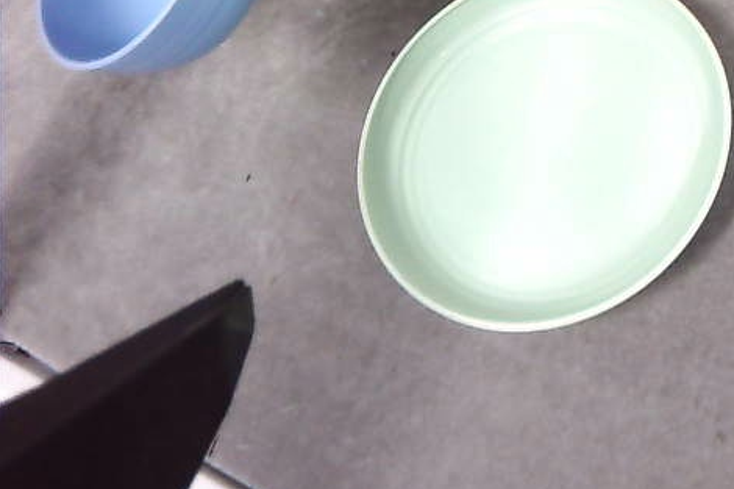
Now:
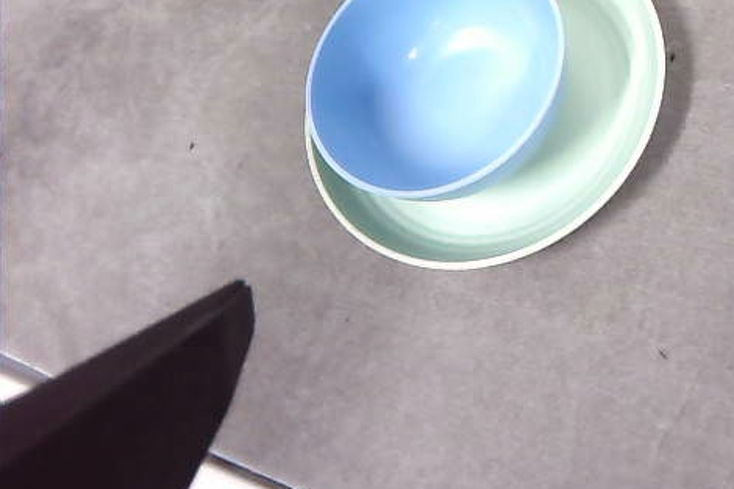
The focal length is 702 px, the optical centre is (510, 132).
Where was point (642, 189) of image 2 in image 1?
[703, 254]
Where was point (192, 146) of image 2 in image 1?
[249, 177]
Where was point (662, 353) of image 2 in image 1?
[720, 435]
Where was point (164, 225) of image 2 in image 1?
[220, 257]
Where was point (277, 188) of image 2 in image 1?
[329, 226]
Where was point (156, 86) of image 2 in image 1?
[217, 115]
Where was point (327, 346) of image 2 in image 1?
[373, 394]
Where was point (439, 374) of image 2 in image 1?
[485, 435]
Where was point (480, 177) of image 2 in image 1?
moved
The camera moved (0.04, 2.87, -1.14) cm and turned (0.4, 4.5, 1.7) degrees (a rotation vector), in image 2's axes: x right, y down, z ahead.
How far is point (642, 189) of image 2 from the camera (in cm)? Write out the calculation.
Match in image 1: (703, 254)
Lens distortion: small
With the camera's turn undone = (703, 254) rotated by (-0.4, -4.5, -1.7) degrees = (649, 252)
Disparity in y = 252 − 189 = 63 px
Pixels from centre = 252 − 132 = 120 px
Depth = (focal length × move down − pixels from centre × move ahead) / disparity = (702 × 2.87 − 120 × (-1.14)) / 63 = (2014.74 − (-136.8)) / 63 = 2151.54 / 63 = 34.2 cm
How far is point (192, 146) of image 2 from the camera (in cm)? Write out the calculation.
Match in image 1: (249, 177)
Lens distortion: small
With the camera's turn undone = (249, 177) rotated by (-0.4, -4.5, -1.7) degrees = (186, 192)
Disparity in y = 192 − 146 = 46 px
Pixels from centre = 192 − 132 = 60 px
Depth = (focal length × move down − pixels from centre × move ahead) / disparity = (702 × 2.87 − 60 × (-1.14)) / 46 = (2014.74 − (-68.4)) / 46 = 2083.14 / 46 = 45.3 cm
